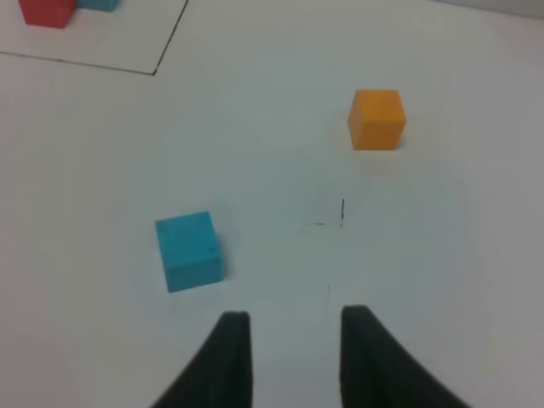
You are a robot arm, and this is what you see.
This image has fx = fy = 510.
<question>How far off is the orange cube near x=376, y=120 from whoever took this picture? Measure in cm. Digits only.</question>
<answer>45.0</answer>
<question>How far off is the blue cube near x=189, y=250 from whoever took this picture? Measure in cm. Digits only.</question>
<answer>36.1</answer>
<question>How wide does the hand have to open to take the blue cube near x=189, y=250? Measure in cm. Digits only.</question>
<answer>4.1</answer>
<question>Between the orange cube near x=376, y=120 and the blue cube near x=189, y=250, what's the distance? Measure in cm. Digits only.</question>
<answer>20.5</answer>
